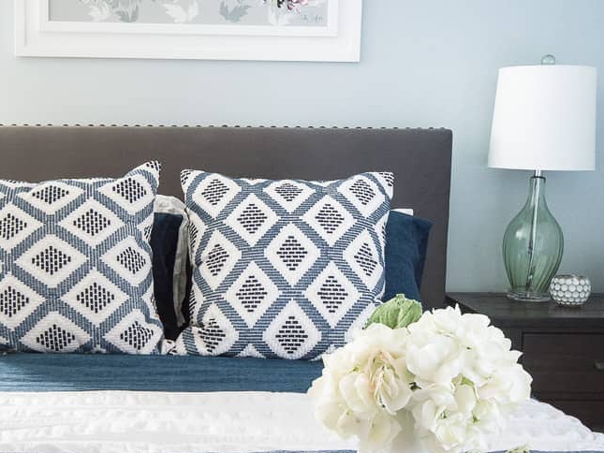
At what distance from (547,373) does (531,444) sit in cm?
111

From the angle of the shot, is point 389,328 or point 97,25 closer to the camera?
point 389,328

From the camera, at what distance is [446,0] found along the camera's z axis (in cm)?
303

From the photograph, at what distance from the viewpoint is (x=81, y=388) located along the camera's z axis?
1.80 m

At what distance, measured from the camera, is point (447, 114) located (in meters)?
3.06

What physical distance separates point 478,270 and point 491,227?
15 cm

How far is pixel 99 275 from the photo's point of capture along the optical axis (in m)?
2.08

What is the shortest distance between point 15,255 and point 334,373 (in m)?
1.23

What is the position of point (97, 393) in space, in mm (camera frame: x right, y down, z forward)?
(-422, 347, 1759)

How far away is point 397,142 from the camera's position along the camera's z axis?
9.46 feet

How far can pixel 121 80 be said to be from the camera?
113 inches

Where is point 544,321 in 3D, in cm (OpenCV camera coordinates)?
(71, 28, 265)

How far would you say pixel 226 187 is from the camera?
2293 mm

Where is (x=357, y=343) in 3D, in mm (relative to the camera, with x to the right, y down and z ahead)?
(67, 144, 1075)

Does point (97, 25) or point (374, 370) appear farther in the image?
point (97, 25)

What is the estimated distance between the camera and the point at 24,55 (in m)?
2.82

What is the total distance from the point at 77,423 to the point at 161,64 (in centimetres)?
161

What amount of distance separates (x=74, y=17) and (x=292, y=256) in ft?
4.11

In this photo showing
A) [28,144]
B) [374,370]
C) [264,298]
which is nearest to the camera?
[374,370]

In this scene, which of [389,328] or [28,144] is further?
[28,144]

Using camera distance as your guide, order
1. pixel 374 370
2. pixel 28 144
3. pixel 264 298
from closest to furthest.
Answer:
pixel 374 370
pixel 264 298
pixel 28 144

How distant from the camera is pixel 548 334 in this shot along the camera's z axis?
267cm

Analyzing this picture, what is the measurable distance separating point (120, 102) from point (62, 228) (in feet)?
2.96
